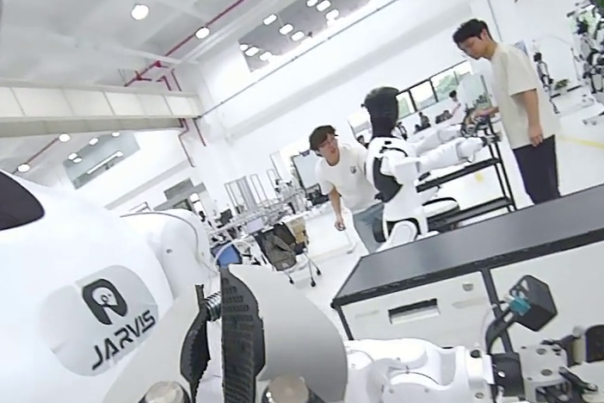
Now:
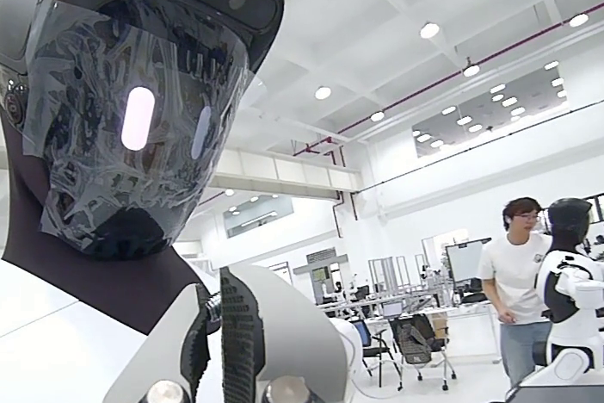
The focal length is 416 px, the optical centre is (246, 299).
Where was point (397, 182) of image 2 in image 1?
[236, 100]
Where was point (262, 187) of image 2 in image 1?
[99, 125]
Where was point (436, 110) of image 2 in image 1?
[258, 21]
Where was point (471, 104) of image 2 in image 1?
[289, 11]
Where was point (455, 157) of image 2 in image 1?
[284, 67]
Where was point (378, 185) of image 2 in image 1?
[218, 106]
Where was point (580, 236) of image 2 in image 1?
[393, 121]
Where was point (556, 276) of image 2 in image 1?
[379, 161]
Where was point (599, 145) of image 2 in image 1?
[406, 40]
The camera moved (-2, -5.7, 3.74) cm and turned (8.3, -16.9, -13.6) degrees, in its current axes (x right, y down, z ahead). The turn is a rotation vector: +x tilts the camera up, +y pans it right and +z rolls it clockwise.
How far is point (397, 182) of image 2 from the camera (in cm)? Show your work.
Match in image 1: (236, 100)
Lens distortion: small
Corrected for the turn = (236, 100) rotated by (-8.3, 16.9, 13.6) degrees = (398, 179)
Disparity in y = 179 − 182 = -3 px, too small to triangulate
Depth ≈ 618.6 cm
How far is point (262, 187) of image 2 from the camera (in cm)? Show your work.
Match in image 1: (99, 125)
Lens distortion: small
Corrected for the turn = (99, 125) rotated by (-8.3, 16.9, 13.6) degrees = (264, 185)
Disparity in x = 264 − 262 = 2 px, too small to triangulate
Depth ≈ 601.8 cm
